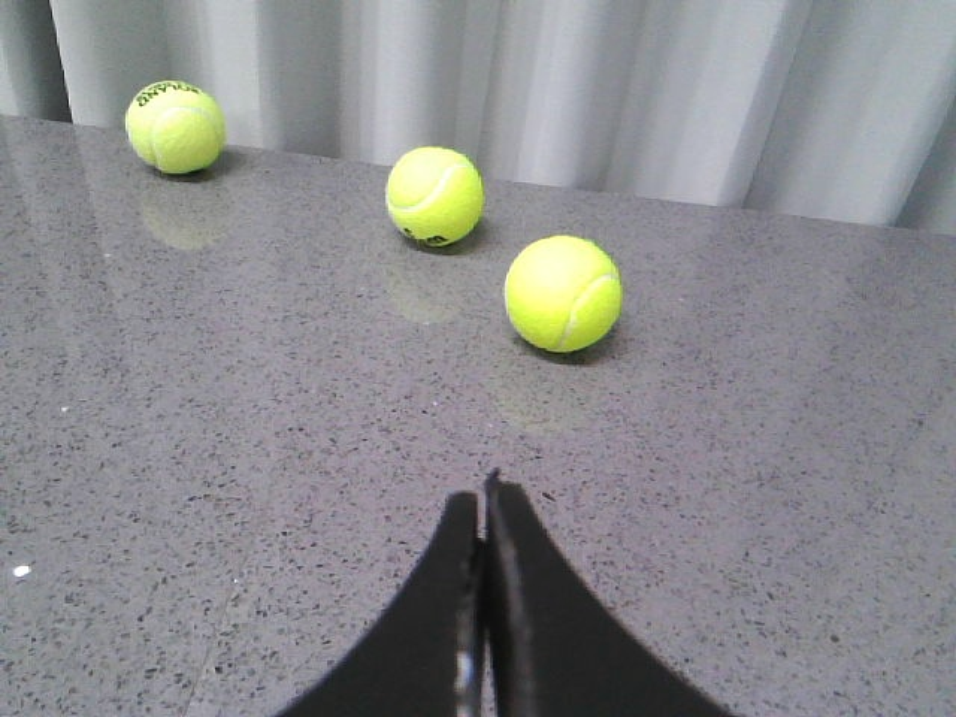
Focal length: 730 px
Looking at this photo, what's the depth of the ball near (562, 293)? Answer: 391 mm
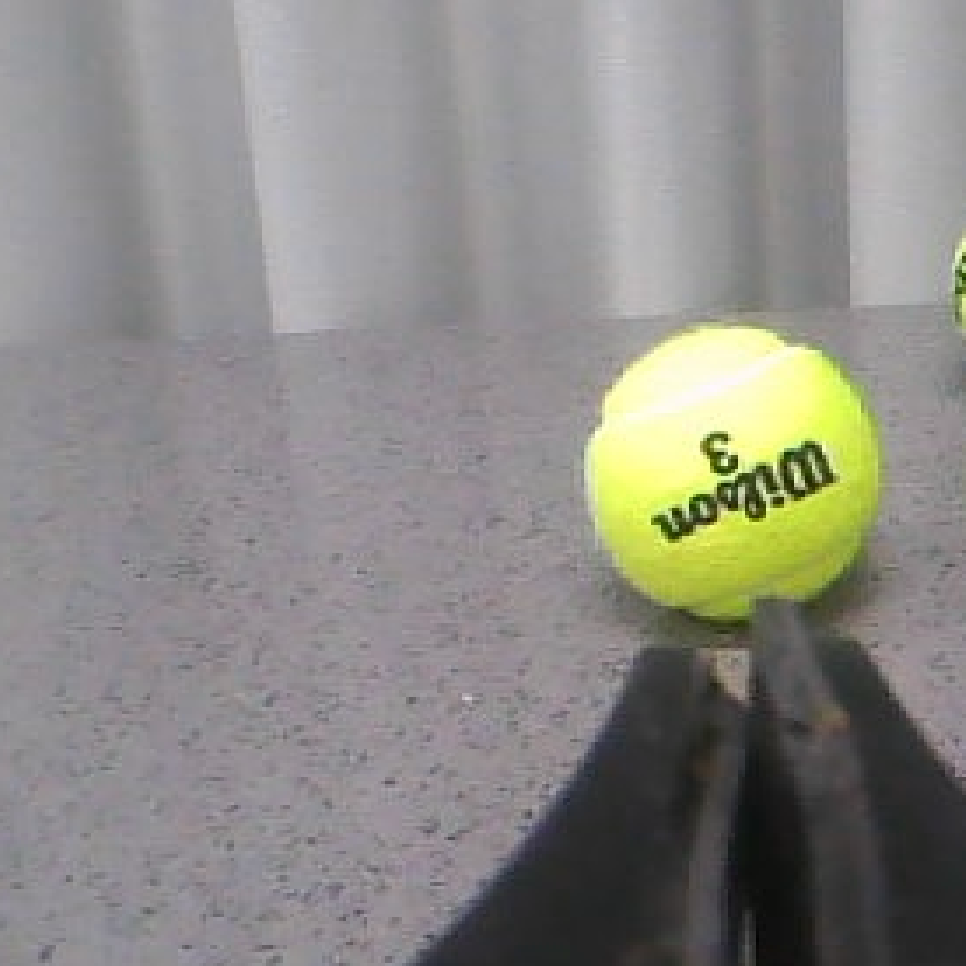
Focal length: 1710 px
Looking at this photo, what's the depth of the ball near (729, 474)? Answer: 367 mm
